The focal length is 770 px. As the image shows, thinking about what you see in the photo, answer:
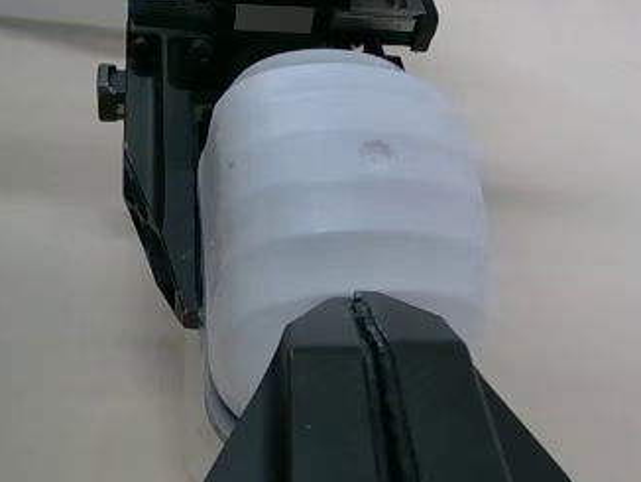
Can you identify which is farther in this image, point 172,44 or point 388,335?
point 172,44

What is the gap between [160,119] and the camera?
17.1cm

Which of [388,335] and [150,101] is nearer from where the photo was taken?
[388,335]

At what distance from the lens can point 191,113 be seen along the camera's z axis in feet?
0.570

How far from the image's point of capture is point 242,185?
0.118 m

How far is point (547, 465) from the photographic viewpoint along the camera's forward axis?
6.7 cm

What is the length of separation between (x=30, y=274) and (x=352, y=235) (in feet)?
0.461

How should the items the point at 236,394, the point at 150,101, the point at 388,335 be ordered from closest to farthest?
the point at 388,335 → the point at 236,394 → the point at 150,101

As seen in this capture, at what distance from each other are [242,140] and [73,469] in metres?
0.102

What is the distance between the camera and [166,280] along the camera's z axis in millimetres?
156

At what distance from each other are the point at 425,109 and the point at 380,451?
0.236 ft

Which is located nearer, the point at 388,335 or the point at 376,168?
the point at 388,335

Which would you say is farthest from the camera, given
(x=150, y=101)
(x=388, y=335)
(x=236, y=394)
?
(x=150, y=101)

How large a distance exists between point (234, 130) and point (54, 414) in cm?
10.3

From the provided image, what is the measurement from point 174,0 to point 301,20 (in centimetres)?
3.0

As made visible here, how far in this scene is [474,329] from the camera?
0.114 m

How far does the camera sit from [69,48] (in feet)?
0.980

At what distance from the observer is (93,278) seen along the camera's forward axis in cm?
22.1

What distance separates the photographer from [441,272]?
0.112 metres

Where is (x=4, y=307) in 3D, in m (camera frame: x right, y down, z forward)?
(-0.087, 0.018, 0.208)

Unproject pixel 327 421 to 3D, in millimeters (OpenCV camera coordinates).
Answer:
(1, 15, 66)

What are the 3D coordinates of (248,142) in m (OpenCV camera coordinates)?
(-0.011, -0.015, 0.120)
